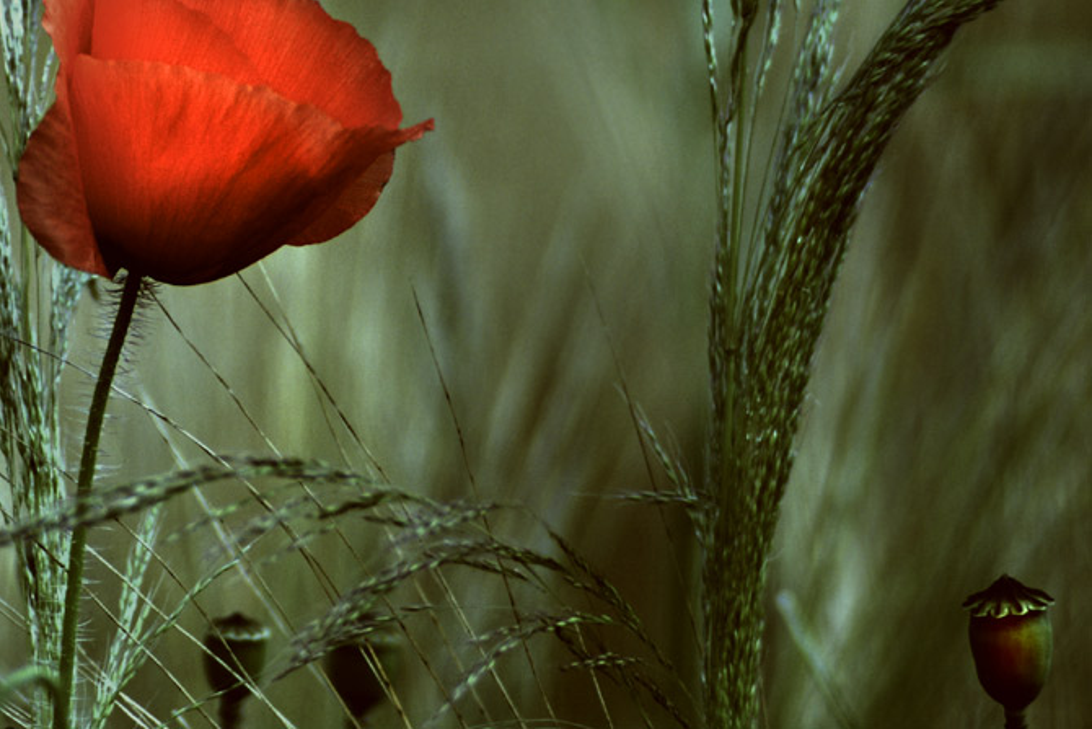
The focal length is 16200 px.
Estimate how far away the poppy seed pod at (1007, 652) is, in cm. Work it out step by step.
Edges: (1009, 575), (1005, 728)
True size ≈ 2.4 cm
Size in the image = sqrt((1009 - 1005)^2 + (728 - 575)^2) = 153 px
Depth = focal length * true size / size in the image = 16200 * 2.4 / 153 = 254.1 cm
